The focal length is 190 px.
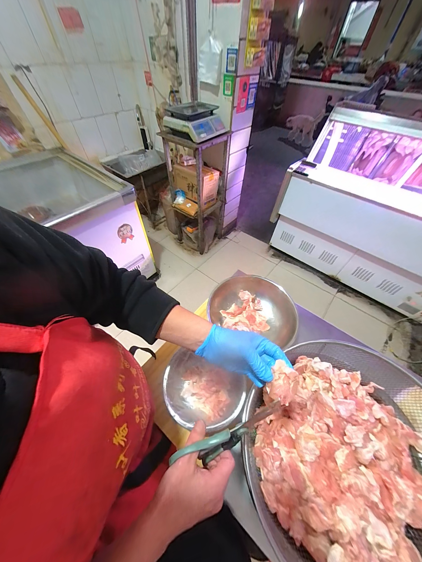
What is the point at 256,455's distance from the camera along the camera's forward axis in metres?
0.388

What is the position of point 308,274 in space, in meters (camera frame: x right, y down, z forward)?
(0.948, -0.063, 1.819)

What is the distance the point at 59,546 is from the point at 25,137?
1985 mm

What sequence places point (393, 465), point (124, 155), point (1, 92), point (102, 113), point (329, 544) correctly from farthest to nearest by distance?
1. point (124, 155)
2. point (102, 113)
3. point (1, 92)
4. point (393, 465)
5. point (329, 544)

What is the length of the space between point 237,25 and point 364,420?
1812 millimetres

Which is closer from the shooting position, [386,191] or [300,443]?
[300,443]

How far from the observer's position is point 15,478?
0.132 metres

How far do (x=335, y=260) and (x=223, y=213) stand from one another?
114.1 cm

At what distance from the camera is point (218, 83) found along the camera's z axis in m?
1.216

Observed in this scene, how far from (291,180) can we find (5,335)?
1.730m

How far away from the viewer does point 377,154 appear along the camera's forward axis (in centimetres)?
179.5

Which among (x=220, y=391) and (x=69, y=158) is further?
(x=69, y=158)

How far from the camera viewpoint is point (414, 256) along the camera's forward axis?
1.310 meters

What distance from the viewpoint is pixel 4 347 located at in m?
0.150

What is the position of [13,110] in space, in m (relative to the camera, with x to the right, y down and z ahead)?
(-1.228, -1.062, 1.163)

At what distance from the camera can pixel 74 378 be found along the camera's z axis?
18.6 centimetres

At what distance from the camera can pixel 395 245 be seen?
1.358 meters

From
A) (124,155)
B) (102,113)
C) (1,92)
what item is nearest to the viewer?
(1,92)

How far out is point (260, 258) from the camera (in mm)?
1977

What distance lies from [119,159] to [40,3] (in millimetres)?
804

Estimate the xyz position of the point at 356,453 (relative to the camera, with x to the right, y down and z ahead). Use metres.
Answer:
(0.282, 0.335, 0.362)

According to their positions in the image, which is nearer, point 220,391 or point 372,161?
point 220,391

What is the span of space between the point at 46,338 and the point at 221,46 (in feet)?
5.773
